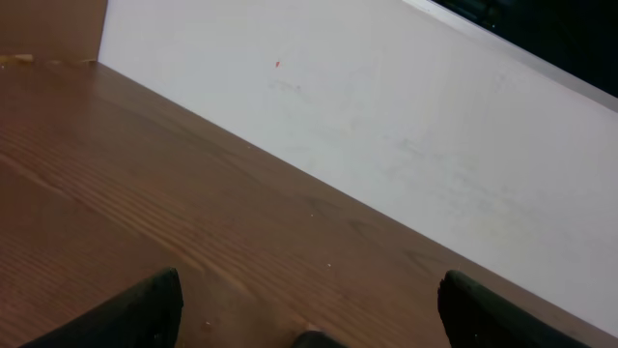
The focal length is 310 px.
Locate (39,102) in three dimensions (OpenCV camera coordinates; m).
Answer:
(-0.374, -0.098, 0.427)

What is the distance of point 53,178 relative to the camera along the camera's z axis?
33.1 cm

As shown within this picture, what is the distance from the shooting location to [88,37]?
575mm

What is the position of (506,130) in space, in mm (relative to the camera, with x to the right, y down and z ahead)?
(337, -77, 537)

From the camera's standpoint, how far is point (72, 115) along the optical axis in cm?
43.7

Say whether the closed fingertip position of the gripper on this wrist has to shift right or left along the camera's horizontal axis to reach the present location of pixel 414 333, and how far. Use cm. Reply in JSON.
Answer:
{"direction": "right", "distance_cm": 12.9}

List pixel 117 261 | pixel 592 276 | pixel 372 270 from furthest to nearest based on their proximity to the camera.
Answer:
1. pixel 592 276
2. pixel 372 270
3. pixel 117 261

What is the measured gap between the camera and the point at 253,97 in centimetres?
59.1

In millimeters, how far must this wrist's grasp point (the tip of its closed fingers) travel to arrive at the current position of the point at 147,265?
259

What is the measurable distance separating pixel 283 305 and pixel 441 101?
1.383 feet

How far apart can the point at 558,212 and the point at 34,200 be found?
0.772 metres

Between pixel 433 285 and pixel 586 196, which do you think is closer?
pixel 433 285

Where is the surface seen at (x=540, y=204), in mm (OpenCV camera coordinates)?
(421, 55, 571)

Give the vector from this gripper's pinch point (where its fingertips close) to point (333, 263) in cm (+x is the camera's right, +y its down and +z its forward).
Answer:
(3.1, 8.7, 33.0)

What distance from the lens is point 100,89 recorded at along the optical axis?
0.533 m

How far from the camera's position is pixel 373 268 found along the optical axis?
459mm

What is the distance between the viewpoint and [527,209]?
57.8 centimetres

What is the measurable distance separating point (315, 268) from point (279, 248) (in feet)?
0.170

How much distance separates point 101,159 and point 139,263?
0.563 feet

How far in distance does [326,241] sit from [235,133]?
0.296 m

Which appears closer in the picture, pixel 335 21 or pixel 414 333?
pixel 414 333

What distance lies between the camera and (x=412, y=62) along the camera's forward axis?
1.720 feet

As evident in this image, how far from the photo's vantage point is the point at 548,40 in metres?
0.500

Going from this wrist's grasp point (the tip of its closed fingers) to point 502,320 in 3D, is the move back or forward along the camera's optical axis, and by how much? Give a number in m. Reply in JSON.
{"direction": "back", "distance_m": 0.029}

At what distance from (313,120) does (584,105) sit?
1.474 feet

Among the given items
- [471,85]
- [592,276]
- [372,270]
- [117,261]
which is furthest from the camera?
[592,276]

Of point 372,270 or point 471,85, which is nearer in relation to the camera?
point 372,270
